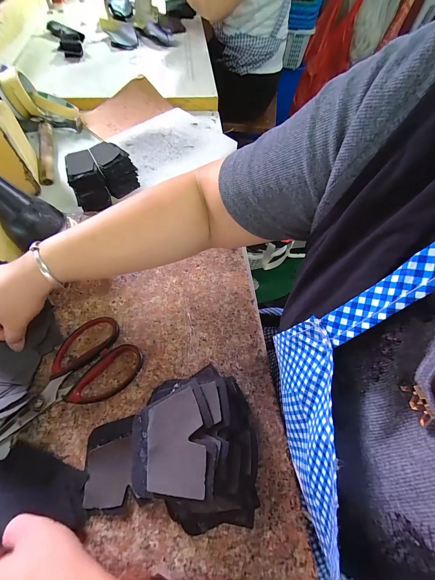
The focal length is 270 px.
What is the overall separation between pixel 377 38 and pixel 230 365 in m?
1.859

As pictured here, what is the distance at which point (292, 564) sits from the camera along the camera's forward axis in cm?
25.3

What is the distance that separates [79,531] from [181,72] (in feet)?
3.150

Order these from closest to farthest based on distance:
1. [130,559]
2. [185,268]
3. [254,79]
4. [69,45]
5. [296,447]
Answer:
[296,447], [130,559], [185,268], [69,45], [254,79]

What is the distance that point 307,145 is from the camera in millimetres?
200

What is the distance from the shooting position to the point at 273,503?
276 millimetres

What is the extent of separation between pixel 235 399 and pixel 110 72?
0.893 metres

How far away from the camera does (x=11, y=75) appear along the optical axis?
1.728 feet

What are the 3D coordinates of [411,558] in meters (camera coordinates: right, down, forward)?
(0.100, 0.138, 0.137)

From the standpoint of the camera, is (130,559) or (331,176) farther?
(130,559)

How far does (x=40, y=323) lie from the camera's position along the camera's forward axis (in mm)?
348

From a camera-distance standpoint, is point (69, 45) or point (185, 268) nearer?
point (185, 268)

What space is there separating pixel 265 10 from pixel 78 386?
113.6cm

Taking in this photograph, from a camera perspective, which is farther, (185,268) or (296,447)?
(185,268)

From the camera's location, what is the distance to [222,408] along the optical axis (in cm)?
26.7

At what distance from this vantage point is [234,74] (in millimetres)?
994

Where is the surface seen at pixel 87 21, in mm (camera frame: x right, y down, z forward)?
(-400, -824, 818)

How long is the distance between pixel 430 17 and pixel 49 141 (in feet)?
5.493

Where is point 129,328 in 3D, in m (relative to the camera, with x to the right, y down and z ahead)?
(-0.118, 0.052, 0.359)

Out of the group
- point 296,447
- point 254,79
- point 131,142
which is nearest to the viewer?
point 296,447

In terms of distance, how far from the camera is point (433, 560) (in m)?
0.131

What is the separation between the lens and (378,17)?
1.225 metres

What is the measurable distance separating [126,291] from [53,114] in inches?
19.36
